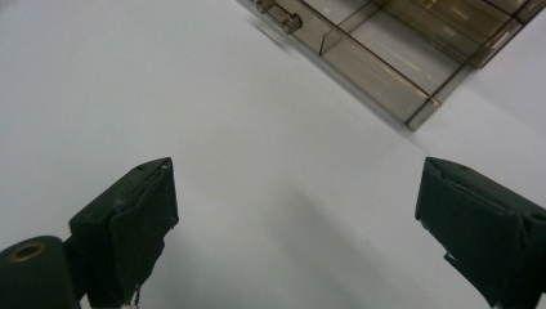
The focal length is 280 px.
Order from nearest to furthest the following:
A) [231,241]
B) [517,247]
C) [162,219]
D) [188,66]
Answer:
[517,247]
[162,219]
[231,241]
[188,66]

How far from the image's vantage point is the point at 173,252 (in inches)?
5.52

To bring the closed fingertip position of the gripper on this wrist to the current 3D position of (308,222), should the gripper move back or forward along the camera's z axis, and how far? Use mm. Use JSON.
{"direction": "forward", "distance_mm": 36}

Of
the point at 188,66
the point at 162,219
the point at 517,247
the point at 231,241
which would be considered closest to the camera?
the point at 517,247

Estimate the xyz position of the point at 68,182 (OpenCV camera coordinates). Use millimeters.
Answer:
(-112, 15, 153)

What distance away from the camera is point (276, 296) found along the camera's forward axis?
0.13m

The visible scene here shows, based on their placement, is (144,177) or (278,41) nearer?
(144,177)

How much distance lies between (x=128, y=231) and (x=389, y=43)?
0.664 feet

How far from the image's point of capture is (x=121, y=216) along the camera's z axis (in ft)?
0.21

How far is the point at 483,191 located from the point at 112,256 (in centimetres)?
8.9

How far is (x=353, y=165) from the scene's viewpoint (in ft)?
0.53

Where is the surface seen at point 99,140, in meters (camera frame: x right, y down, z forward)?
(-0.101, -0.008, 0.164)

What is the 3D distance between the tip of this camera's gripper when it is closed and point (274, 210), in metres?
0.04

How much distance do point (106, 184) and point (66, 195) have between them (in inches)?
0.82

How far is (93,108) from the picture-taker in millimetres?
172

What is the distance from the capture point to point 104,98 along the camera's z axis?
176 millimetres

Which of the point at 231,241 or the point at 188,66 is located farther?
the point at 188,66

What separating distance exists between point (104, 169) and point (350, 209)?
0.454ft

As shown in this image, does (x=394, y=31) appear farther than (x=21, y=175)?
Yes

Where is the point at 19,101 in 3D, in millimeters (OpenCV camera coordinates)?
(-157, -33, 173)

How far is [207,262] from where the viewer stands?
13.9cm

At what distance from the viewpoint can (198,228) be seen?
145mm

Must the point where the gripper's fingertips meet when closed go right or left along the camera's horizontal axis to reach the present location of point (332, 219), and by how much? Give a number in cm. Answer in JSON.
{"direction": "right", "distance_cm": 2.3}

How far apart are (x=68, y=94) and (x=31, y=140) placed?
0.115 feet

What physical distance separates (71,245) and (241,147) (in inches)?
4.31

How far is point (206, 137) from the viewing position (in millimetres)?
167

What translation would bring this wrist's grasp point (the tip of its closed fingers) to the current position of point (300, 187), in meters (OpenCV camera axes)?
(0.007, 0.012, 0.043)
